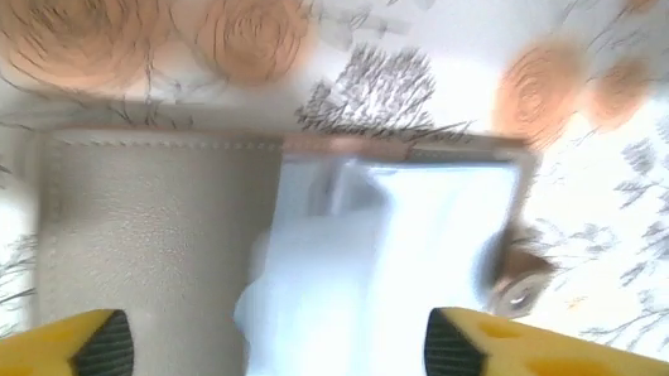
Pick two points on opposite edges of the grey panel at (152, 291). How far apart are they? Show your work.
Physical span ≈ 5.4 cm
Edges: (37, 285), (238, 296)
Span in pixels = sqrt((238 - 37)^2 + (296 - 285)^2) = 201 px
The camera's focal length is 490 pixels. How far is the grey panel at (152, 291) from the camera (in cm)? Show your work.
Depth = focal length * physical span / span in pixels = 490 * 5.4 / 201 = 13.2 cm
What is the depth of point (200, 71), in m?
0.12
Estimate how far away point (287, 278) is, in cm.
14.4
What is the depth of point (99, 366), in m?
0.08
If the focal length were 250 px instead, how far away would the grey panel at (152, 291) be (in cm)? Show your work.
Depth = focal length * physical span / span in pixels = 250 * 5.4 / 201 = 6.7 cm
